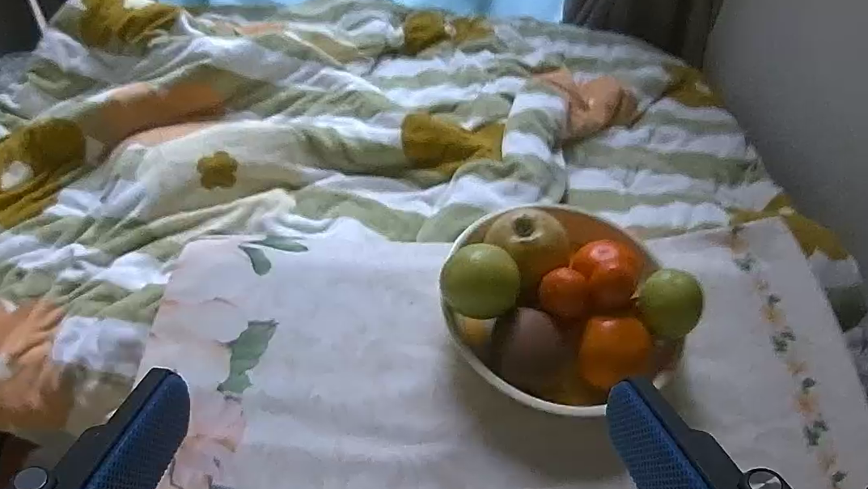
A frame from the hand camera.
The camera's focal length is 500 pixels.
Quick check: the green apple located at (477, 279) wider than 100 mm?
Nope
Which is closer: the fruit bowl located at (586, 228), the green apple located at (477, 279)?
In this photo, of the fruit bowl located at (586, 228) and the green apple located at (477, 279), the one closer to the camera is the green apple.
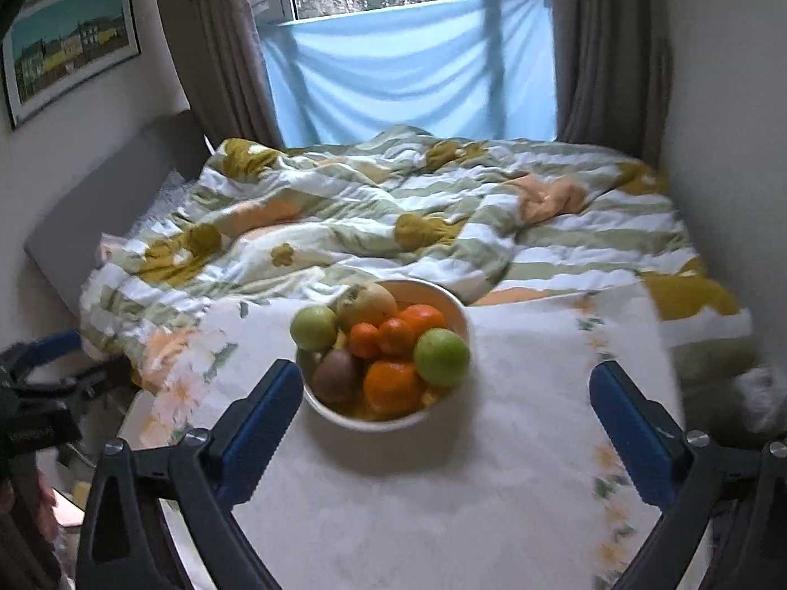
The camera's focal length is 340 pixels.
Quick check: the large green fruit located at (441, 353) wider than 100 mm?
Nope
Which is closer: the large green fruit located at (441, 353), the bowl located at (407, 292)?
In this photo, of the large green fruit located at (441, 353) and the bowl located at (407, 292), the one closer to the camera is the large green fruit.
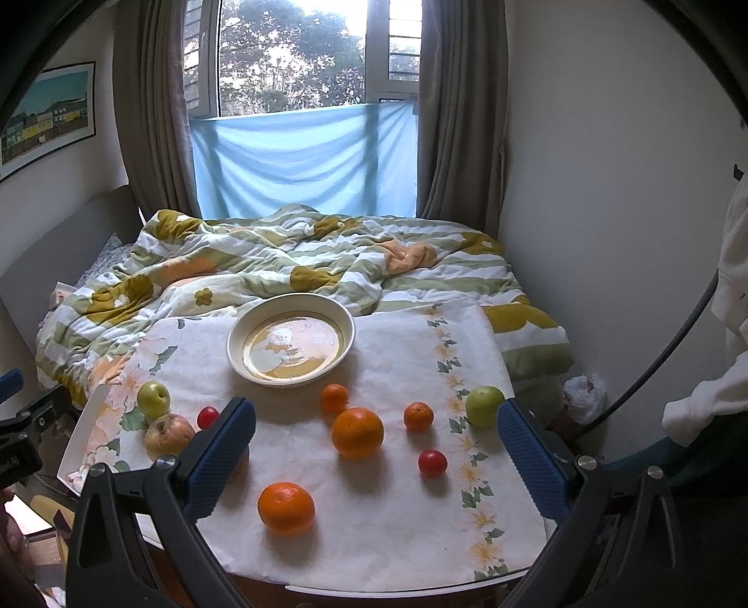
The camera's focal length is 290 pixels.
Quick check: the orange located at (356, 429) wider than 30 mm?
Yep
